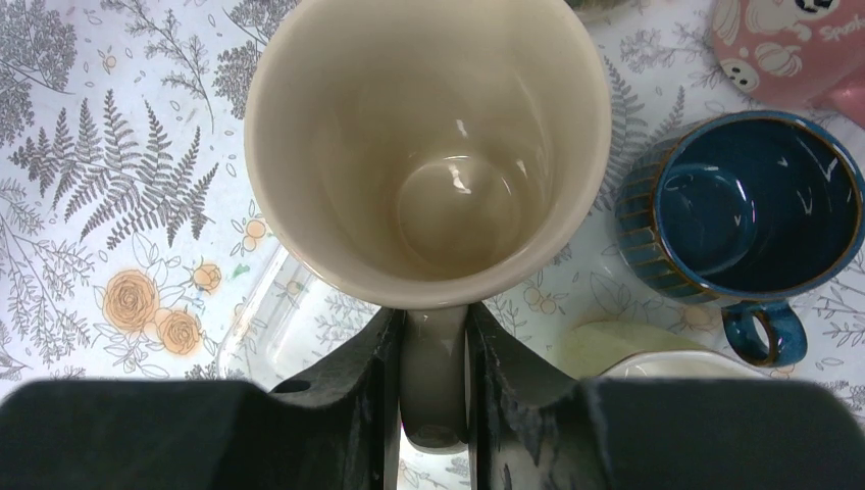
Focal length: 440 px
Query: Let me know whether the handle @ x=784, y=351 exceeds 7.7 cm in width. Reply YES or NO.
Result: NO
